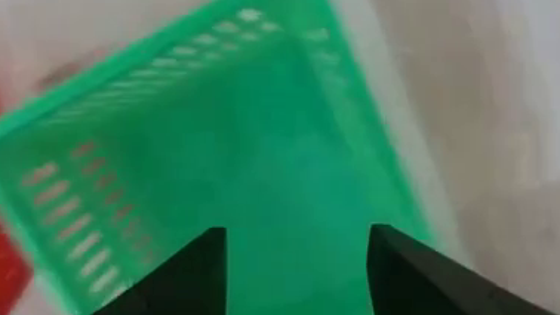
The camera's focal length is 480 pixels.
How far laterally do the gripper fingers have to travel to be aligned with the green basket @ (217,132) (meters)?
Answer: left 0.024 meters
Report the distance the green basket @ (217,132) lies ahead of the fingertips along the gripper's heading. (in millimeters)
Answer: 86 millimeters
